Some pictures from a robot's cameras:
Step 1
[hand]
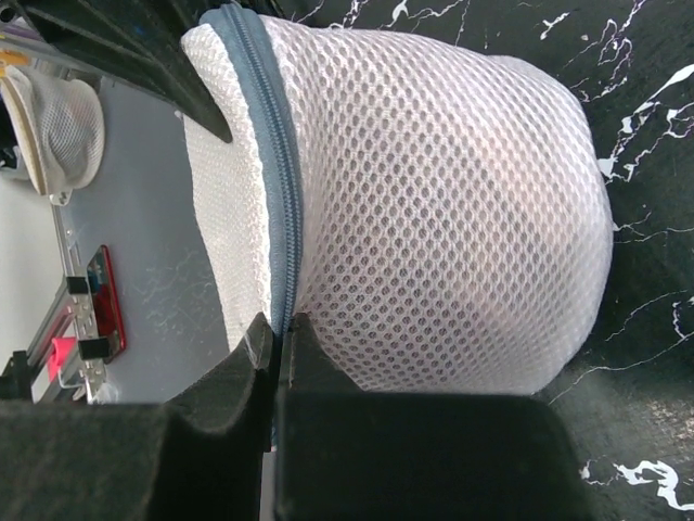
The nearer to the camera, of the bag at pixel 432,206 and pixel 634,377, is the bag at pixel 432,206.
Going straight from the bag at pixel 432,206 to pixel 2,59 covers 957 mm.
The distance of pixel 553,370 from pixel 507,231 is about 69 mm.
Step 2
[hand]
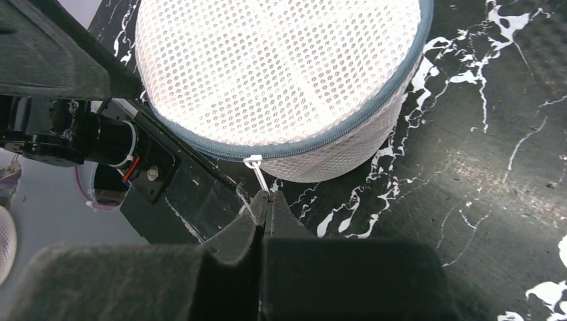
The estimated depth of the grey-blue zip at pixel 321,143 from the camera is 139 mm.
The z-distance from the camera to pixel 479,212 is 210 mm.
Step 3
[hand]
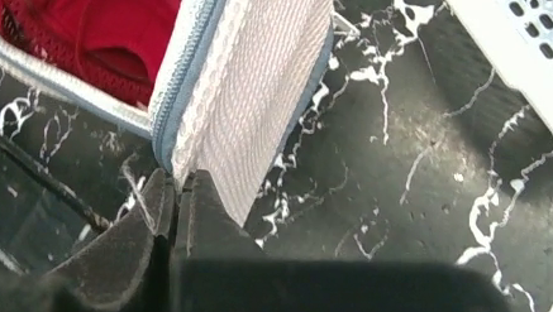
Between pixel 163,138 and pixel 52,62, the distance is 148 mm.
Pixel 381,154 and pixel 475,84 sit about 72 mm from each other.
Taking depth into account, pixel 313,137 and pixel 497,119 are 113 mm apart.
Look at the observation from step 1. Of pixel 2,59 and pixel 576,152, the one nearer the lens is pixel 576,152.
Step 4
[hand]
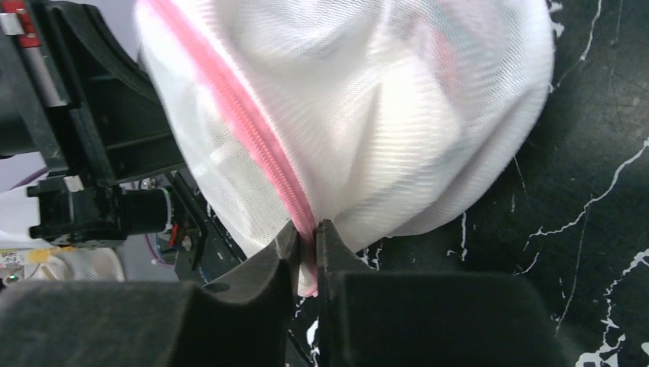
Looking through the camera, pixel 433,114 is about 125 mm away.
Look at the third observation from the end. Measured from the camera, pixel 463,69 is 232 mm away.
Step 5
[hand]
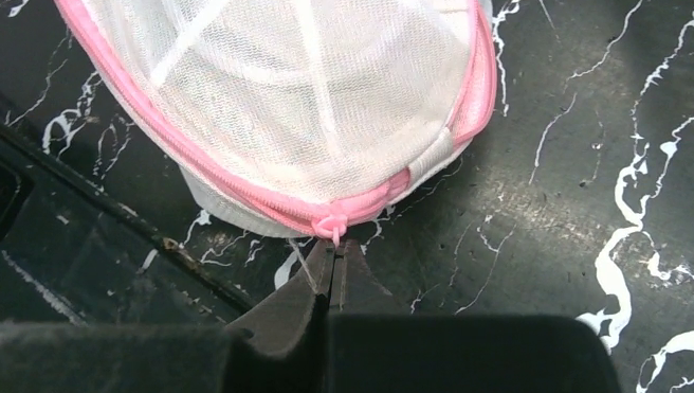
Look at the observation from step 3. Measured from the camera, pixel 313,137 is 375 mm away.
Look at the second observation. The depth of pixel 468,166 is 219 mm.
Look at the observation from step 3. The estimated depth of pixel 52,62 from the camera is 246 mm.
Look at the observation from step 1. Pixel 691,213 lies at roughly 216 mm from the camera.
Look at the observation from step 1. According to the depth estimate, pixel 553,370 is 186 mm from the camera.
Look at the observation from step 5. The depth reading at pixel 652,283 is 211 mm.
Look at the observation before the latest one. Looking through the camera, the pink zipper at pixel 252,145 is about 109 mm away.
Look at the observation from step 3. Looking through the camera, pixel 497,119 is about 352 mm away.
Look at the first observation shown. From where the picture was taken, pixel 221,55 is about 127 mm away.
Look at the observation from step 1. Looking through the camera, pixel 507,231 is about 150 mm away.
